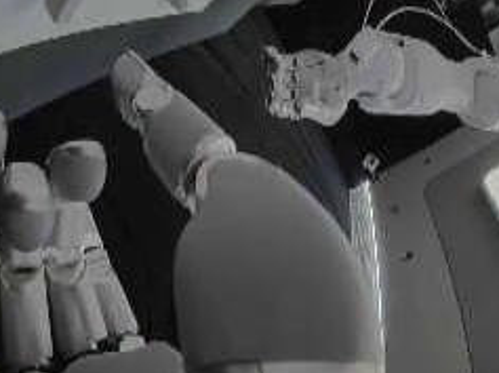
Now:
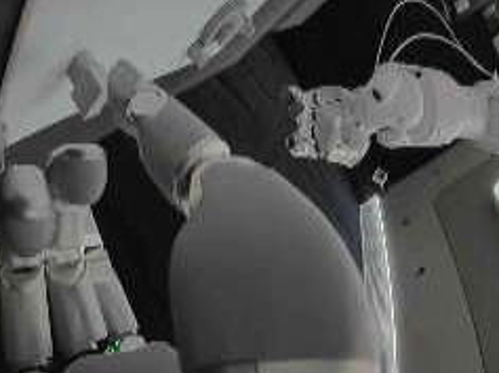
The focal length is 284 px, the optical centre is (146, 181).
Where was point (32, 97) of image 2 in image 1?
[6, 12]
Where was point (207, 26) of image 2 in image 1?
out of view
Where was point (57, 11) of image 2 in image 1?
out of view
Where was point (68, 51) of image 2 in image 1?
out of view
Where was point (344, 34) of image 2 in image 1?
[338, 17]
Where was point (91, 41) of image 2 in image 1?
out of view
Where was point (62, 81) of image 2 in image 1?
out of view
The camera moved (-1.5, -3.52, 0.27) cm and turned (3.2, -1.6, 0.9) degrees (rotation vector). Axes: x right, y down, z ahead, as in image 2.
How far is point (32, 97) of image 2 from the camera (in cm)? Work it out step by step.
In image 1: (6, 12)
Lens distortion: too large to triangulate
Depth by eye: about 14.6 cm
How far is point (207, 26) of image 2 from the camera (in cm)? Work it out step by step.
In image 1: out of view, so can't triangulate
Depth by eye: about 27.3 cm
